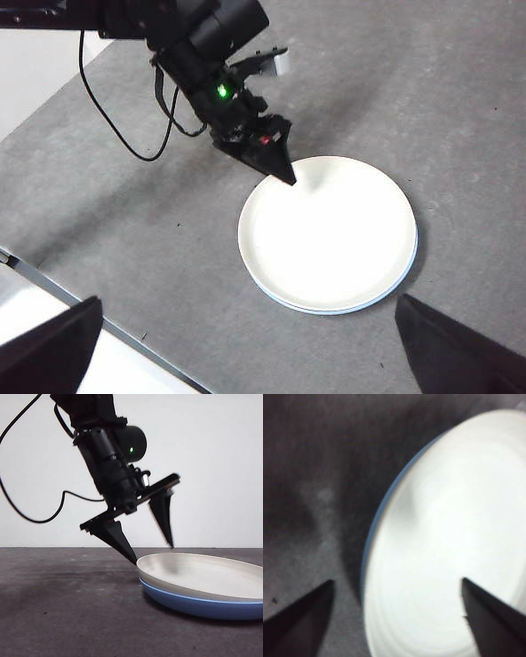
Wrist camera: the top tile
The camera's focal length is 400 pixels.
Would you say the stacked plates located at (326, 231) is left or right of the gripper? right
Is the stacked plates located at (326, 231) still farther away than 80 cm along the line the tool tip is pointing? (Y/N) N.
